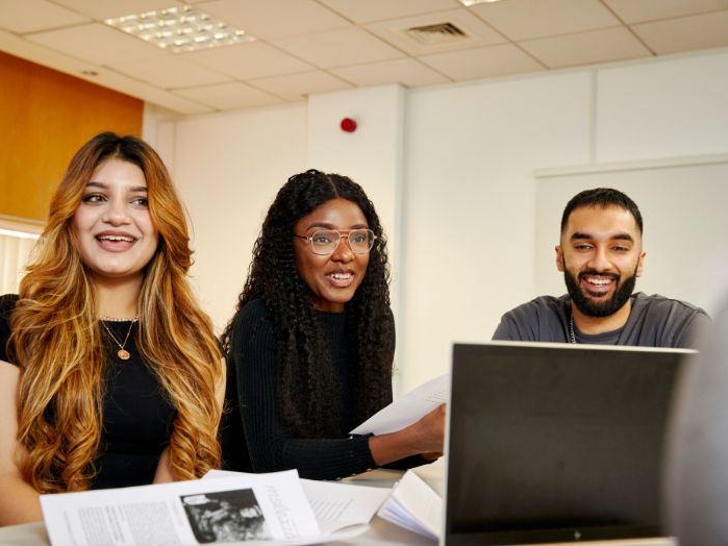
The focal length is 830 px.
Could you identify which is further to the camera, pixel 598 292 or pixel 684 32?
pixel 684 32

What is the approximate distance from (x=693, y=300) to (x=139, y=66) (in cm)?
364

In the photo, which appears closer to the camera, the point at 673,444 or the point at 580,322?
the point at 673,444

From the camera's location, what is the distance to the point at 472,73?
5.26 m

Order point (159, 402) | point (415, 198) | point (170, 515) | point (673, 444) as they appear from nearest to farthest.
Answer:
1. point (673, 444)
2. point (170, 515)
3. point (159, 402)
4. point (415, 198)

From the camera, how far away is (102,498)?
114 cm

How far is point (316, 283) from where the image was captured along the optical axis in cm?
224

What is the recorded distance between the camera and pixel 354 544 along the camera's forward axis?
4.01 ft

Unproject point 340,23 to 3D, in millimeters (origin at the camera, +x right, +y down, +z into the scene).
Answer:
(-127, -1326, 4426)

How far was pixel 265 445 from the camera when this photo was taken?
6.13 feet

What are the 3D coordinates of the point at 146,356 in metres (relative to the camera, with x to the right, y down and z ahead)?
(-0.51, 0.20, 1.96)

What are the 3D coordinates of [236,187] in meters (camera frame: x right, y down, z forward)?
(-0.96, -0.65, 6.31)

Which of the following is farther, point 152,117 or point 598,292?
point 152,117

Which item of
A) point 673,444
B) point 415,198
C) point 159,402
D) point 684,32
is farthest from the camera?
point 415,198

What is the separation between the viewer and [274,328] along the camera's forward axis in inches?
81.7

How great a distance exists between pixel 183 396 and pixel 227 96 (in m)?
4.32

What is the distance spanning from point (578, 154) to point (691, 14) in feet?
3.65

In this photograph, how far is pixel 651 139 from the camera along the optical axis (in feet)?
16.0

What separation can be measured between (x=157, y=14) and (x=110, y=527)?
3923 mm

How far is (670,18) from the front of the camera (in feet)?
13.9

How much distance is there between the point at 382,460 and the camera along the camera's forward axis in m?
1.75

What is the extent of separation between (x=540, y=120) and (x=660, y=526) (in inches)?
169

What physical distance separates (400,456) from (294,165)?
15.0 ft
